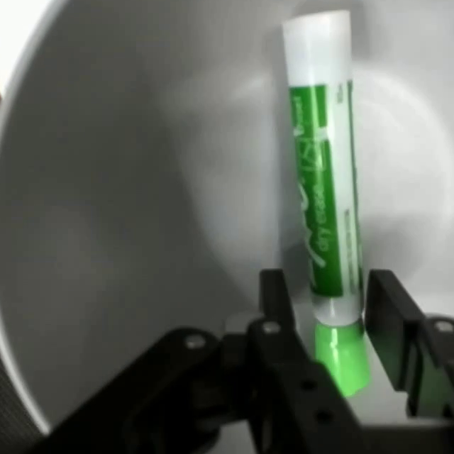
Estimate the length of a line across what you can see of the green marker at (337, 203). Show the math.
Real size ≈ 1.7 cm
Opposite edges: (301, 205), (358, 202)
Size in pixels = √((358 − 301)² + (205 − 202)²) = 57 px
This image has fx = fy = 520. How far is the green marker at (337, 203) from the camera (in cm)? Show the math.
Distance from the camera = focal length × real size / size in pixels = 520 × 1.7 / 57 = 15.5 cm
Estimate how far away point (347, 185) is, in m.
0.150
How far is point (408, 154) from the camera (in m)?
0.172
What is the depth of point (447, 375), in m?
0.100
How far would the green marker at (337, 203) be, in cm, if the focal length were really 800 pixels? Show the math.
Distance from the camera = focal length × real size / size in pixels = 800 × 1.7 / 57 = 23.9 cm
